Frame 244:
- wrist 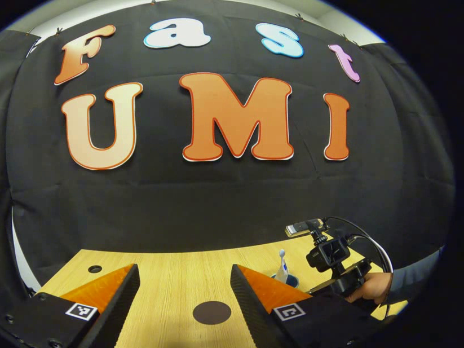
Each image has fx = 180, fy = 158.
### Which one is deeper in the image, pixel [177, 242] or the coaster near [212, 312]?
pixel [177, 242]

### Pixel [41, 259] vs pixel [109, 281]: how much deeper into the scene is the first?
about 226 mm

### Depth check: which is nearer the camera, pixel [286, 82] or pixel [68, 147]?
pixel [68, 147]

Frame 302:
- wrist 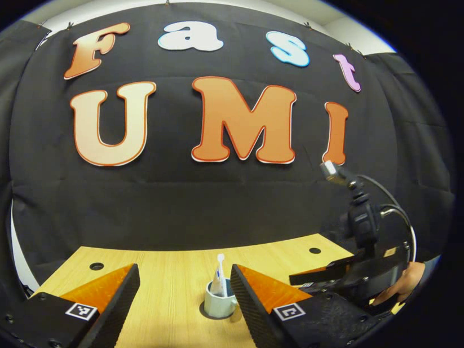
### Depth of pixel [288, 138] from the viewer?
about 630 mm

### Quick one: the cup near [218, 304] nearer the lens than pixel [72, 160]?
yes

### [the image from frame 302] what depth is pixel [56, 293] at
about 212 mm

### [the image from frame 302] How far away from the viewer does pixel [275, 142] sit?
about 616 mm

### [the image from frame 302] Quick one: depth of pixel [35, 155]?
about 339 mm

